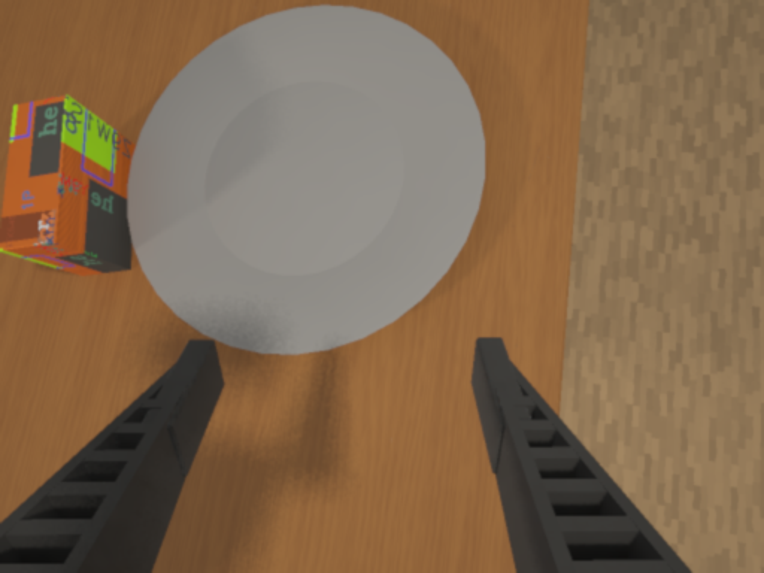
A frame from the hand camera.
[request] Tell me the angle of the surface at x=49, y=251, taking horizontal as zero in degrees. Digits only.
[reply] 89
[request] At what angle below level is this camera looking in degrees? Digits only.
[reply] 74
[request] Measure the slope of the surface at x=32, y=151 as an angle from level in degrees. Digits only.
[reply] 0
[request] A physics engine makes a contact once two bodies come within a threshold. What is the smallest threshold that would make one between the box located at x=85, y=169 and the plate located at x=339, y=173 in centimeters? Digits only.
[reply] 0.6
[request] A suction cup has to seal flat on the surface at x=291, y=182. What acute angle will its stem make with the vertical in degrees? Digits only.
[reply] 0
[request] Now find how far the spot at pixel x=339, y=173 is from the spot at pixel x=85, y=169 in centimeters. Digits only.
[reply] 17.3
